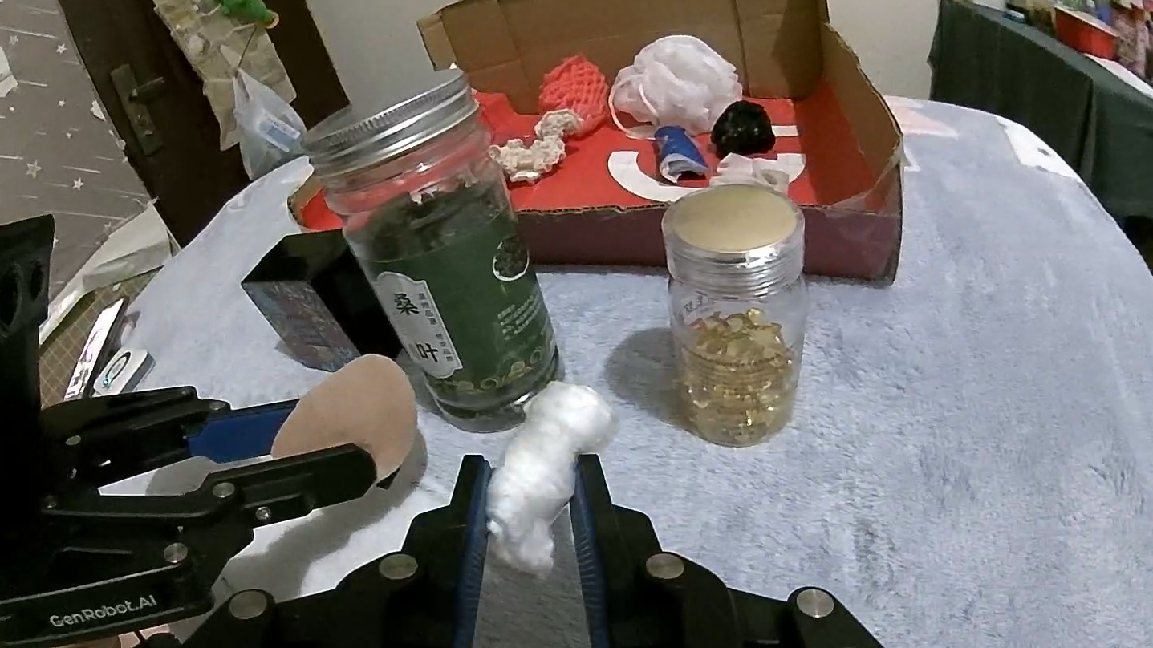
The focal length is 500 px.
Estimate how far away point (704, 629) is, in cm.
6.1
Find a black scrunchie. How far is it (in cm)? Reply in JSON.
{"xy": [741, 131], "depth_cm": 27.5}
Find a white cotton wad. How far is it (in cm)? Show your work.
Location: (568, 417)
Opposite edges: (503, 562), (584, 387)
Apparent size = √((584 - 503)² + (562 - 387)²) = 193 px
Real size ≈ 4.7 cm
Depth = focal length · real size / apparent size = 500 · 4.7 / 193 = 12.2 cm
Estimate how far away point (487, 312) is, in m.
0.160
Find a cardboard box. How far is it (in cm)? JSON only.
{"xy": [755, 1], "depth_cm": 29.6}
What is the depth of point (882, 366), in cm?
15.4
